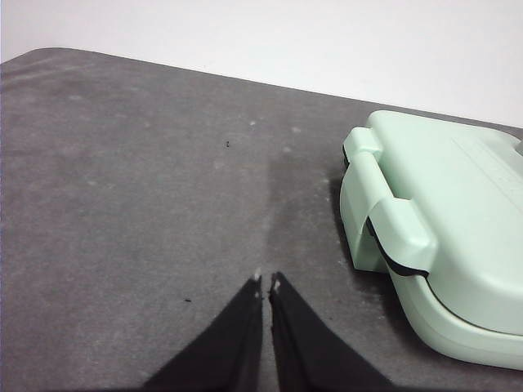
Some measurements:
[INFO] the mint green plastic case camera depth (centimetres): 24
